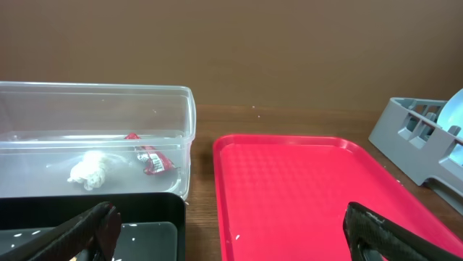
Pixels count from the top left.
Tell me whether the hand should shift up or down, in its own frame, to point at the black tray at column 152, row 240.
Down
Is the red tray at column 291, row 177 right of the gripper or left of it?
Right
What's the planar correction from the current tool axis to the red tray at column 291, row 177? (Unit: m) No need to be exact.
Right by 0.10 m, down by 0.16 m
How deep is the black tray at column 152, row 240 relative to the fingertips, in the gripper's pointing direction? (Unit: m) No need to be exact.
0.11 m
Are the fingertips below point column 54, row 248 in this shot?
Nope
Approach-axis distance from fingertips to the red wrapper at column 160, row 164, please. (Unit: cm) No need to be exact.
19 cm
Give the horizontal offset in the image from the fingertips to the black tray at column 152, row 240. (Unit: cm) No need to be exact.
Left by 9 cm
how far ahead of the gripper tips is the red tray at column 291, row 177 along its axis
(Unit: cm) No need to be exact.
24 cm
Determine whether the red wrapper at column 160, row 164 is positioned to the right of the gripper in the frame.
Nope
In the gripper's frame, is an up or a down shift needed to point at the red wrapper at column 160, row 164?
Down
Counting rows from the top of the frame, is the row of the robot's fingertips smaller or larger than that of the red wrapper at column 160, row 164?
Larger
